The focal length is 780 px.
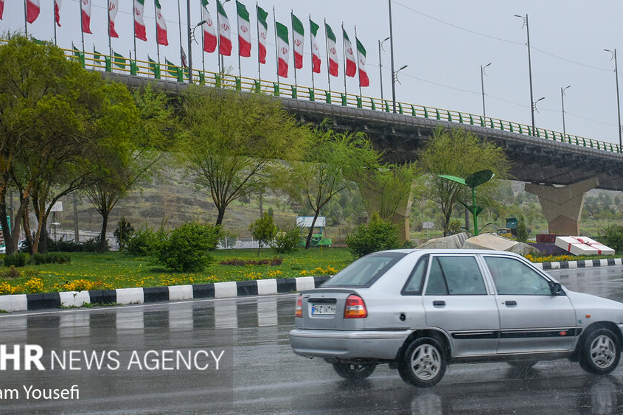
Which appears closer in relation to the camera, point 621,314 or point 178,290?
point 621,314

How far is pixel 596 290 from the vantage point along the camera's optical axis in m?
20.2

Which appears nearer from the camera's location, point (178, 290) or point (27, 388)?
point (27, 388)

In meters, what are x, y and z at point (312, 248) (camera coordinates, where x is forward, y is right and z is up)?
(52.46, 0.12, -2.75)

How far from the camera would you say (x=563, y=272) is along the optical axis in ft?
104

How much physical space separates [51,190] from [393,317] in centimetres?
3763

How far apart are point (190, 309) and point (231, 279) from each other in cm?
586

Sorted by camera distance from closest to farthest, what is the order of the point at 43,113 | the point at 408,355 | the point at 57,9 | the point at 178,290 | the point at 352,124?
the point at 408,355, the point at 178,290, the point at 43,113, the point at 57,9, the point at 352,124

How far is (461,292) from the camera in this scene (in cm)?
789

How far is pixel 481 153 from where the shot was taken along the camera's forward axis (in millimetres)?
58695

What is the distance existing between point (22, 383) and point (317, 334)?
314cm

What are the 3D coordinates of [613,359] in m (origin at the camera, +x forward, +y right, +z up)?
(8.33, 3.28, -1.65)

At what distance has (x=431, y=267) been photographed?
26.0 ft

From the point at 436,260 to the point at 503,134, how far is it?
59.9 m

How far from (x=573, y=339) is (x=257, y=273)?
58.0 feet

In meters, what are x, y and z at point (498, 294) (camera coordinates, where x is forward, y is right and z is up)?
(8.02, 1.94, -0.90)

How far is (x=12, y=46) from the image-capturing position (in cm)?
2906

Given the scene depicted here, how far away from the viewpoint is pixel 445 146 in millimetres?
57725

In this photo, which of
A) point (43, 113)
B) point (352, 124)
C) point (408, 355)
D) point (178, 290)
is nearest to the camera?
point (408, 355)

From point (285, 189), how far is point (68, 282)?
33.1 meters

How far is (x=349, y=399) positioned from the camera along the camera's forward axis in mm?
7322

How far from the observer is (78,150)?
30868 mm

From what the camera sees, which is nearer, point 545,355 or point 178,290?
point 545,355
